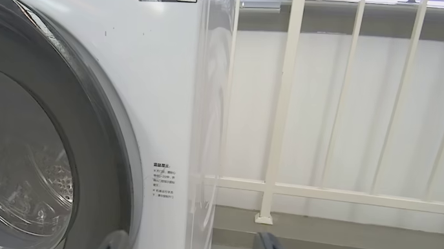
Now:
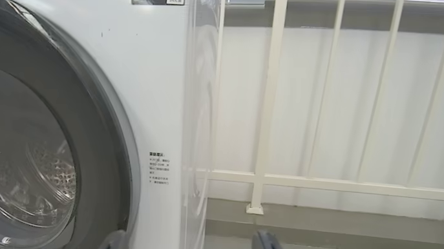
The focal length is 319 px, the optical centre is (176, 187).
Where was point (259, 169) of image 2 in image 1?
[270, 177]
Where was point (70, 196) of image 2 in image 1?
[71, 203]
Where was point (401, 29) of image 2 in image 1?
[422, 37]
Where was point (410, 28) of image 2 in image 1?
[432, 36]
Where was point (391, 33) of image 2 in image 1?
[412, 41]
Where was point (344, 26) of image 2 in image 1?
[362, 32]
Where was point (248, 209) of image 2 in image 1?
[257, 218]
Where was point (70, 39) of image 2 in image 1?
[70, 38]
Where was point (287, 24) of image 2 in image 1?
[303, 29]
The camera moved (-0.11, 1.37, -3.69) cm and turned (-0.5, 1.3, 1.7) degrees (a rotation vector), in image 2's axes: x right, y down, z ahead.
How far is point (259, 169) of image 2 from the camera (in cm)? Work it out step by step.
Same point in image 1: (270, 177)
Lens distortion: small
With the camera's turn undone = (270, 177) rotated by (0.5, -1.3, -1.7) degrees = (262, 172)
Shift in x = 262 - 259 = 3 px, too small to triangulate
Depth by eye: about 120.6 cm
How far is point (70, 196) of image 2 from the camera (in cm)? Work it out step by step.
Same point in image 1: (71, 203)
Lens distortion: small
With the camera's turn undone = (71, 203) rotated by (0.5, -1.3, -1.7) degrees = (63, 204)
Shift in y = 204 - 196 = 8 px, too small to triangulate
Depth by eye: about 51.4 cm
